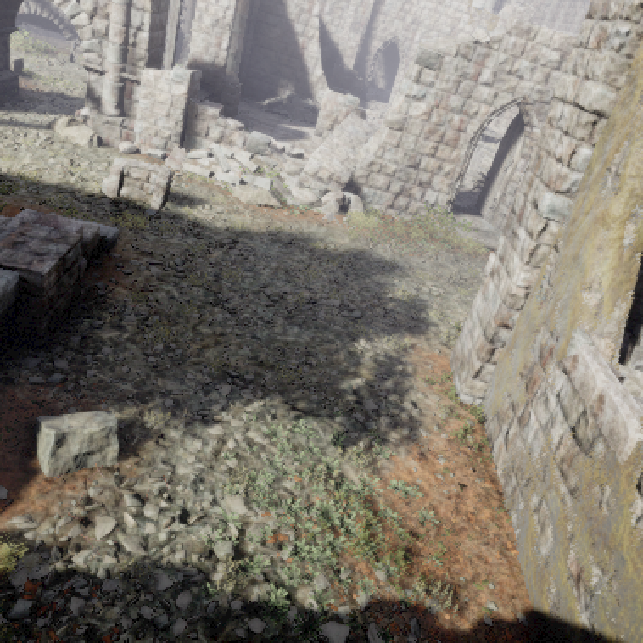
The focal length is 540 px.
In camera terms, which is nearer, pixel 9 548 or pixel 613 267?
pixel 9 548

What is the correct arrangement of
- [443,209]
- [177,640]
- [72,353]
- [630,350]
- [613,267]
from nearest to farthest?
[177,640], [613,267], [630,350], [72,353], [443,209]

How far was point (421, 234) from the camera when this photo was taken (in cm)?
1552

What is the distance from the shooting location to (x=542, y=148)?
7686mm

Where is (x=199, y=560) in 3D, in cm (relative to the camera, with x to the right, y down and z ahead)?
(-114, 225, 547)

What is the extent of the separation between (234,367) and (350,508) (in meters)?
2.85

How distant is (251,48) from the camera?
23750mm

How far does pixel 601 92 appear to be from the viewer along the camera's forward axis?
6336mm

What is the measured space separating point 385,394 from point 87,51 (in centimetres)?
1322

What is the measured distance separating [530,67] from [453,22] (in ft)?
65.7

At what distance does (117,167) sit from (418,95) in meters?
8.43

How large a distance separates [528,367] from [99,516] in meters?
5.40

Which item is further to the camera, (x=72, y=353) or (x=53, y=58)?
(x=53, y=58)

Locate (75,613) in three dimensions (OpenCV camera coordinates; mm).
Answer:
(-2014, 2385, 4841)

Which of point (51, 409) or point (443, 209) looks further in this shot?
point (443, 209)

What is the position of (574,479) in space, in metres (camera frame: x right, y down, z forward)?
(2.64, 1.61, 5.62)

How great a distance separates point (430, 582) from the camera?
5.82 metres

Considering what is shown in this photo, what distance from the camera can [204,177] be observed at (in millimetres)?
15253

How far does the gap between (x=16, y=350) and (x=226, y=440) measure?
311cm

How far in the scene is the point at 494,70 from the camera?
14.6 meters

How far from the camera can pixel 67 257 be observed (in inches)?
300

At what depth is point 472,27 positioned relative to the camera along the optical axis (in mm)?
31199

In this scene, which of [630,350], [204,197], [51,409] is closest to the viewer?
[51,409]
